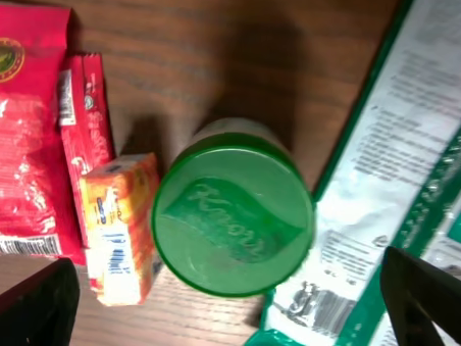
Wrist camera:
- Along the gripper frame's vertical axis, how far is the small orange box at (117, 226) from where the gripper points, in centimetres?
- down: 2.9 centimetres
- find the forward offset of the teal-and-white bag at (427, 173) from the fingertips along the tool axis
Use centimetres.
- 9.9 centimetres
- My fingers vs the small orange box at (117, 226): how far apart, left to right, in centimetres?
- left: 5.3 centimetres
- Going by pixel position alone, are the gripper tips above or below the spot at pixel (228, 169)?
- below
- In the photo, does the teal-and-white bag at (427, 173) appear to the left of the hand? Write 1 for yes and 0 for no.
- 0
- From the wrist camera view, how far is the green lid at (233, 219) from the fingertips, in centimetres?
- 3.7 centimetres
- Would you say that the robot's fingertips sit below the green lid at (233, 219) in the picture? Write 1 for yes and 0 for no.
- 1
